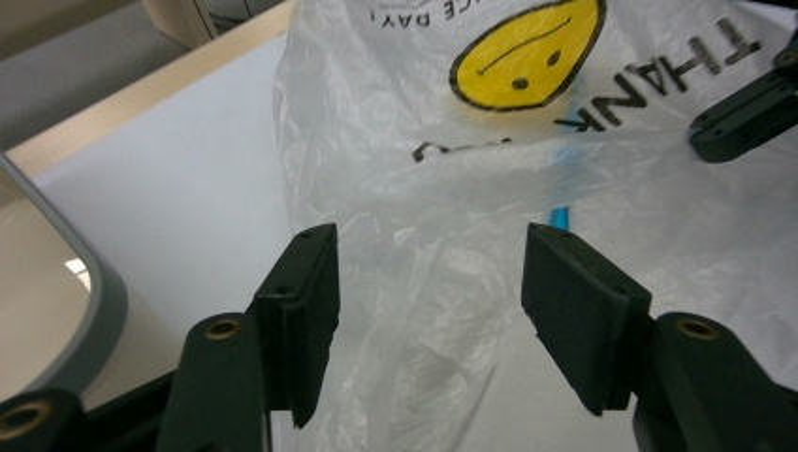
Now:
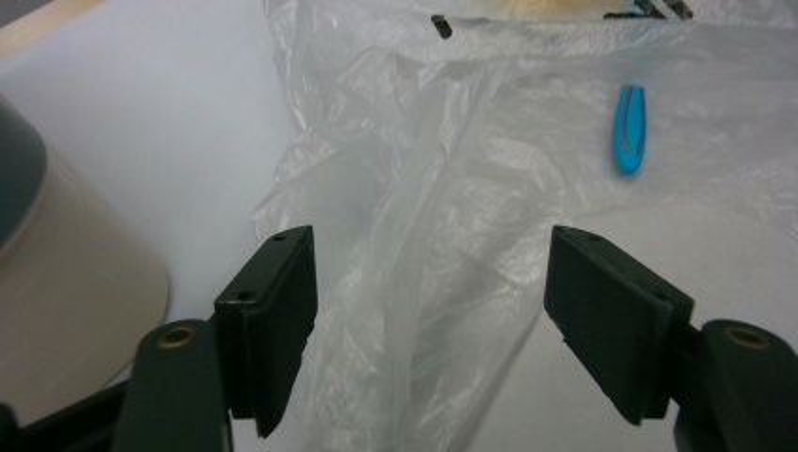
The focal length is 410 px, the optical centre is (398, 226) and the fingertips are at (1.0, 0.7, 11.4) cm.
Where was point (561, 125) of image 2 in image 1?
[506, 236]
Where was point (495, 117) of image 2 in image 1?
[456, 229]
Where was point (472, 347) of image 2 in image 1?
[430, 430]
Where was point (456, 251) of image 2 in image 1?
[421, 344]
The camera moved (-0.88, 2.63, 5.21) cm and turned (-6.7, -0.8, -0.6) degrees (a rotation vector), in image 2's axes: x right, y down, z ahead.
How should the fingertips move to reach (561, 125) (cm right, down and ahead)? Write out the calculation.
In image 1: (506, 236)
Lens distortion: small
With the camera's turn undone = (506, 236) rotated by (6.7, 0.8, 0.6) degrees = (513, 189)
Shift in y = 189 - 125 = 64 px
Pixels from centre = 189 - 226 = -37 px
Depth = (focal length · move down - pixels from centre · move ahead) / shift = (410 · 2.63 - (-37) · 5.21) / 64 = (1078.3 - (-192.77)) / 64 = 1271.07 / 64 = 19.9 cm
Right of the camera = (x - centre x) · depth / focal length = (561 - 398) · 19.9 / 410 = 7.9 cm
Down from the camera = (y - centre y) · depth / focal length = (125 - 226) · 19.9 / 410 = -4.9 cm
Offset = (right, down, depth) - fingertips = (7.9, -4.9, 19.9) - (1.0, 0.7, 11.4) = (6.9, -5.6, 8.5) cm
Between the fingers? no
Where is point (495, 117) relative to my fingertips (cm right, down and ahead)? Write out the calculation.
In image 1: (456, 229)
Lens distortion: small
With the camera's turn undone = (456, 229) rotated by (6.7, 0.8, 0.6) degrees = (462, 181)
Shift in y = 181 - 117 = 64 px
Pixels from centre = 181 - 226 = -45 px
Depth = (focal length · move down - pixels from centre · move ahead) / shift = (410 · 2.63 - (-45) · 5.21) / 64 = (1078.3 - (-234.45)) / 64 = 1312.75 / 64 = 20.5 cm
Right of the camera = (x - centre x) · depth / focal length = (495 - 398) · 20.5 / 410 = 4.8 cm
Down from the camera = (y - centre y) · depth / focal length = (117 - 226) · 20.5 / 410 = -5.5 cm
Offset = (right, down, depth) - fingertips = (4.8, -5.5, 20.5) - (1.0, 0.7, 11.4) = (3.8, -6.2, 9.1) cm
Between the fingers? no
